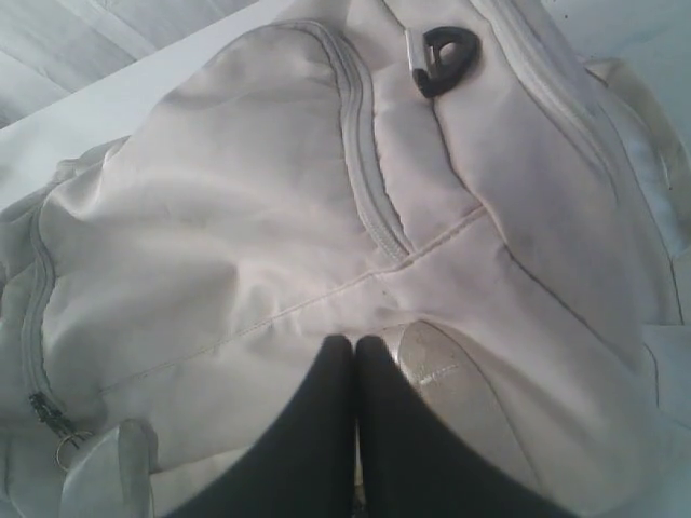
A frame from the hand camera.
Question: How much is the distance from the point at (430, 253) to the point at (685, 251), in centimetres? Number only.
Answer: 17.4

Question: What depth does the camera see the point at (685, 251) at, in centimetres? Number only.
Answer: 30.1

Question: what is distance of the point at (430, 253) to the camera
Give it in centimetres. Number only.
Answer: 22.2

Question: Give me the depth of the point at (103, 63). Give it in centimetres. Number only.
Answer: 99.9

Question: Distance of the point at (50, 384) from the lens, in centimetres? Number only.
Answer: 38.7

